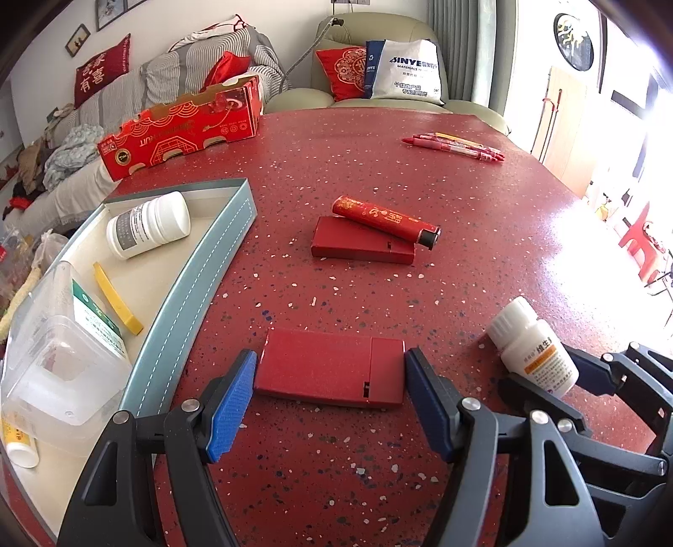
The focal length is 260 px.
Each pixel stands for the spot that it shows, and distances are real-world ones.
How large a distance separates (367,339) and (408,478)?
2.77 inches

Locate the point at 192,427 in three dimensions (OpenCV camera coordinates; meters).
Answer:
(-0.042, 0.043, 0.063)

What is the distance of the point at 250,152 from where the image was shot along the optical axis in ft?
0.986

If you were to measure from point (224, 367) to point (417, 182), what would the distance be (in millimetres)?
234

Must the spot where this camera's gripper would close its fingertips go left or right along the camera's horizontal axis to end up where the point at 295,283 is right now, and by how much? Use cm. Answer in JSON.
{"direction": "left", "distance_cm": 2.1}

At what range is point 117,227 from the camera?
150 mm

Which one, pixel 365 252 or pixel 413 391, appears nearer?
pixel 413 391

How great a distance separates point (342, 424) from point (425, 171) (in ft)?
0.846

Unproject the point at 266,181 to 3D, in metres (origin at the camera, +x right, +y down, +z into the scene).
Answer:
(-0.066, -0.110, 0.246)

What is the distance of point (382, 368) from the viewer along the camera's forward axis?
11.0 cm

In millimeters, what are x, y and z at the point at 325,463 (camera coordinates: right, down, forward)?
(-2, 78, 96)

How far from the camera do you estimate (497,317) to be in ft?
0.373

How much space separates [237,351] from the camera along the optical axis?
0.432ft

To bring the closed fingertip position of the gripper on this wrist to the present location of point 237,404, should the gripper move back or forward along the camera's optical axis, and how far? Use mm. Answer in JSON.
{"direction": "back", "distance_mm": 44}

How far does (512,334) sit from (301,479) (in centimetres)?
12.2

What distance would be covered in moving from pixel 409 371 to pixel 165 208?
0.637 feet

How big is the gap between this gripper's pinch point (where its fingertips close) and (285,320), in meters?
0.032

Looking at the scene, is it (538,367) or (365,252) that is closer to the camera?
(538,367)

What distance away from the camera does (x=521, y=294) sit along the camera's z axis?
0.478 feet

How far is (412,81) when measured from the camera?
75.7cm

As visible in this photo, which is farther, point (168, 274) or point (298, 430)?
point (168, 274)

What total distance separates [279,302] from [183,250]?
9.9cm

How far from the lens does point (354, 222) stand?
0.177 meters

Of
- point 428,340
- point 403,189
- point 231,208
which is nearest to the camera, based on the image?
point 428,340

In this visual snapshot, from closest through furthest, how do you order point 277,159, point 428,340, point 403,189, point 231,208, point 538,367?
point 538,367
point 428,340
point 231,208
point 403,189
point 277,159

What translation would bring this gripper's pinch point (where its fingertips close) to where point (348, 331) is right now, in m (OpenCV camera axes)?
(0.010, -0.011, 0.007)

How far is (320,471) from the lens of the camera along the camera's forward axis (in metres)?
0.093
